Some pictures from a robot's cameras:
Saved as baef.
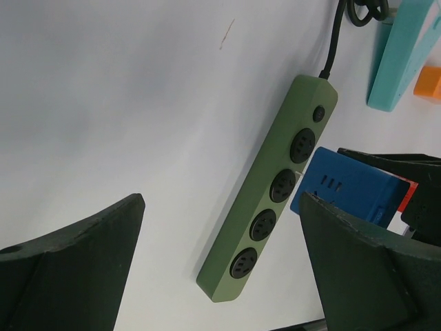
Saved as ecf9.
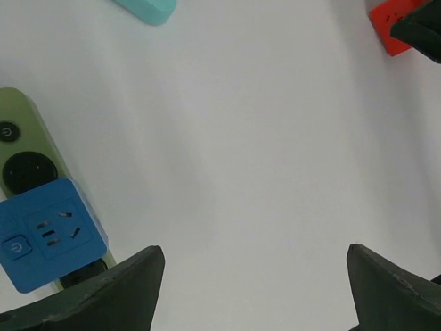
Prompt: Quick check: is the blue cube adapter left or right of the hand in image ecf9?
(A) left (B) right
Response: A

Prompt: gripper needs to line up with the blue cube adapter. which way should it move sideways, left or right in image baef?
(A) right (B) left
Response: A

